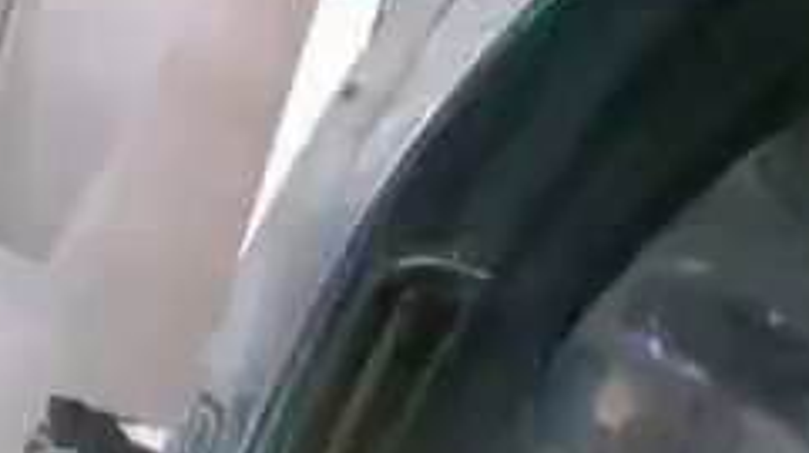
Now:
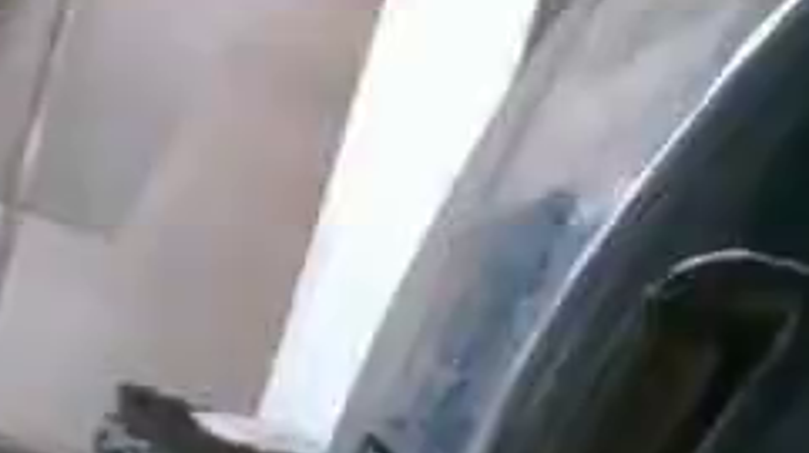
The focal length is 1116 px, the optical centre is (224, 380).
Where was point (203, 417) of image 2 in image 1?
[130, 429]
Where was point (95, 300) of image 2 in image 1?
[30, 318]
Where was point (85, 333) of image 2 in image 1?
[20, 351]
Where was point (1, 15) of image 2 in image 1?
out of view
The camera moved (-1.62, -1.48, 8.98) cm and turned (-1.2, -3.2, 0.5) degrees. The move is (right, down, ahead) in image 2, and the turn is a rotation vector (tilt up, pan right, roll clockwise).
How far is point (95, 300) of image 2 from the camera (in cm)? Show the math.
Same point in image 1: (30, 318)
Lens distortion: small
With the camera's turn undone = (30, 318) rotated by (1.2, 3.2, -0.5) degrees = (93, 297)
Disparity in y = 297 - 300 = -3 px, too small to triangulate
Depth: about 333.5 cm
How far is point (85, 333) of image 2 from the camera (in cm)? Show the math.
Same point in image 1: (20, 351)
Lens distortion: small
With the camera's turn undone = (20, 351) rotated by (1.2, 3.2, -0.5) degrees = (83, 329)
Disparity in y = 329 - 333 = -4 px, too small to triangulate
Depth: about 333.8 cm
